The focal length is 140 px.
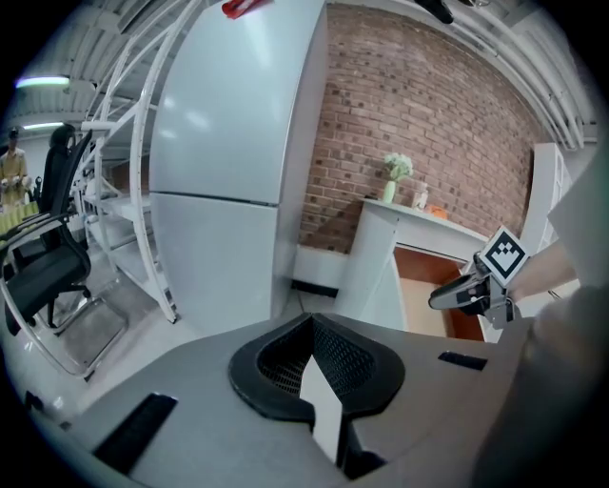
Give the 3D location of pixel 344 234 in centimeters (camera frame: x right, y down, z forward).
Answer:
(24.6, -5.2, 93.3)

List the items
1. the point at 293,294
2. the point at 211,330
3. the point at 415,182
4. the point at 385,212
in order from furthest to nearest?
1. the point at 293,294
2. the point at 415,182
3. the point at 211,330
4. the point at 385,212

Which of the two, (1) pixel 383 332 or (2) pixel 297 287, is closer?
(1) pixel 383 332

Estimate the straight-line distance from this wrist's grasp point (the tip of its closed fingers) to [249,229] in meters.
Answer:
0.29

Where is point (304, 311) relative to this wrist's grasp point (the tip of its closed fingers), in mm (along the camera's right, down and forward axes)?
(-25, 395, 784)

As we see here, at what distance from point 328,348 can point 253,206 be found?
31.4cm

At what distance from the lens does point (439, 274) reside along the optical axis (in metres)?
0.39

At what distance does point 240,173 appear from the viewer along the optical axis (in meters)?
0.29

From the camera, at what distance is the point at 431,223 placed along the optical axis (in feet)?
0.99

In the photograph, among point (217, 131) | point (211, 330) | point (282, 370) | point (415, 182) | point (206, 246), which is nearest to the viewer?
point (282, 370)

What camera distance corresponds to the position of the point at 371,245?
1.660 ft

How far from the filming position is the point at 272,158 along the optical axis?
27.9cm

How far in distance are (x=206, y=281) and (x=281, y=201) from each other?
380mm

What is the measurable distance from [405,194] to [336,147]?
1.700 ft

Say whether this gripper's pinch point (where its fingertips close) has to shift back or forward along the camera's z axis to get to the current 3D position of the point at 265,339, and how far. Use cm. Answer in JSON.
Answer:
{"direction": "back", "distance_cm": 4.6}

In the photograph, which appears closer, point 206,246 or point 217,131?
point 217,131

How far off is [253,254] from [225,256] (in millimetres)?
92

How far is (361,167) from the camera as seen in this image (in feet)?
2.54

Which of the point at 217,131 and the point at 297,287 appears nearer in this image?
the point at 217,131

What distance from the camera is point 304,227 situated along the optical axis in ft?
3.14

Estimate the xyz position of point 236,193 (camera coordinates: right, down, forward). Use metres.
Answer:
(-0.168, -0.115, 0.311)

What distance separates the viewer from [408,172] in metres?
0.65

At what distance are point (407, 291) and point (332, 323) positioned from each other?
0.45 meters

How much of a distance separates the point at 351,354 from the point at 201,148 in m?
0.47

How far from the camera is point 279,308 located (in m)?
0.64

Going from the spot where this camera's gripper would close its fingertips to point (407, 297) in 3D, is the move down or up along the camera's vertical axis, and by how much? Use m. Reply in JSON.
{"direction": "down", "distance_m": 0.117}

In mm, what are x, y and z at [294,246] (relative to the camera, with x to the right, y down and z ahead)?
(-71, 20, 784)
